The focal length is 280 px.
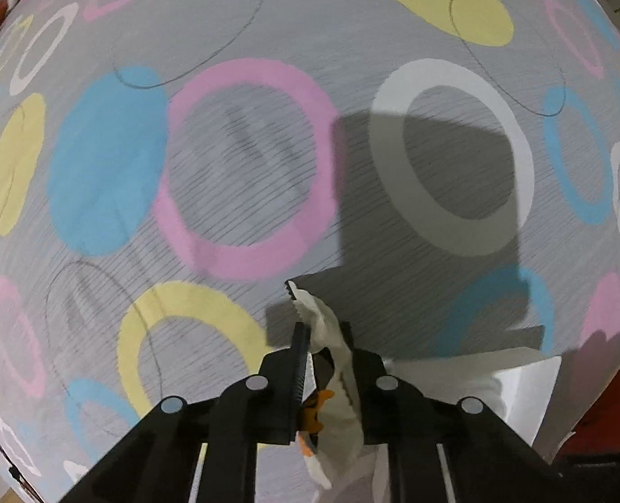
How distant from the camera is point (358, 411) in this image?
7.0 cm

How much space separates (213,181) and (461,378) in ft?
0.520

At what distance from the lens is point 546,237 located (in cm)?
12.0

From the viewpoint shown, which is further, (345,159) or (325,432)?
(345,159)

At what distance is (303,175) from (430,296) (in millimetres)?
82

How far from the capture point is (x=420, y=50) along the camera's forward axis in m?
0.113

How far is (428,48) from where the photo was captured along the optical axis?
11.3 centimetres

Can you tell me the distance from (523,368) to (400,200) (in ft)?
0.444

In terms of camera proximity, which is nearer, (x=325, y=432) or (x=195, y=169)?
(x=325, y=432)

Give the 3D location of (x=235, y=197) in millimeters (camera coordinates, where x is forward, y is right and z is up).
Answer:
(117, -33, 24)

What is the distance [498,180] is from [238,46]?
6.09 inches

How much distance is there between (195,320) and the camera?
0.392ft

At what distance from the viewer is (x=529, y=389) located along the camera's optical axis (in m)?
0.125

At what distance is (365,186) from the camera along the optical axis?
118mm

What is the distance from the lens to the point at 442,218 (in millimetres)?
120

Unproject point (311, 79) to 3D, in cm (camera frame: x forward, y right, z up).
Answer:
(11.4, 0.0, 8.2)

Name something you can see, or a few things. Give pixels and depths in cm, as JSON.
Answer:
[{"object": "white snack wrapper", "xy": [337, 390], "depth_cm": 7.9}, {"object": "patterned tablecloth", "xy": [243, 161], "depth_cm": 11.6}]
